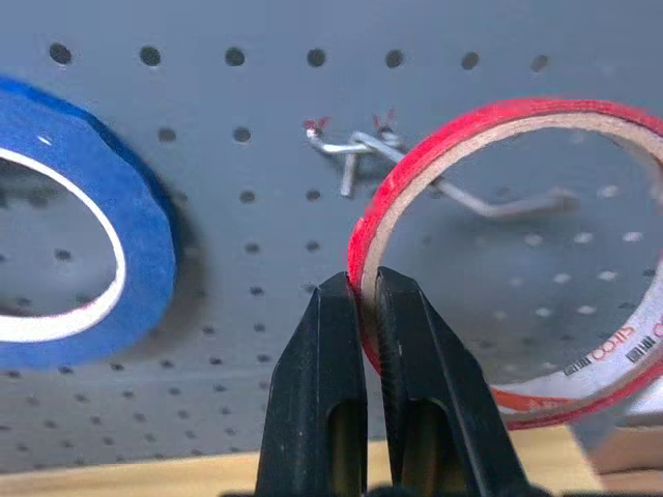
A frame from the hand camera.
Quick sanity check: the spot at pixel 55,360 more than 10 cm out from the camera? Yes.
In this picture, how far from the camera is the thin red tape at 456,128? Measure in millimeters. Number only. 80
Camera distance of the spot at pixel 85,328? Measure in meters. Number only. 0.160
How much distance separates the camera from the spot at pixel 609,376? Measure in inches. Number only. 4.2
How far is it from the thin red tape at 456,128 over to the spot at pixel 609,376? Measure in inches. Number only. 3.2
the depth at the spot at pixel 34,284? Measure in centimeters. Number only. 15.4
